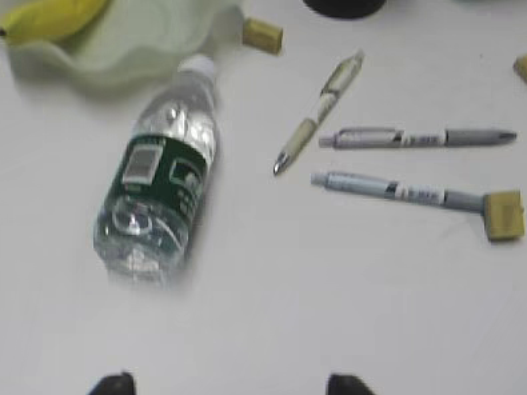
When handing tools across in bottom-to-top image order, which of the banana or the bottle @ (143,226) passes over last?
the banana
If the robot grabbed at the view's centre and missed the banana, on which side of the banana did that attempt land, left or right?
right
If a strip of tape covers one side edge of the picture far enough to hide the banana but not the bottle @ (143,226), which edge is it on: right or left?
left
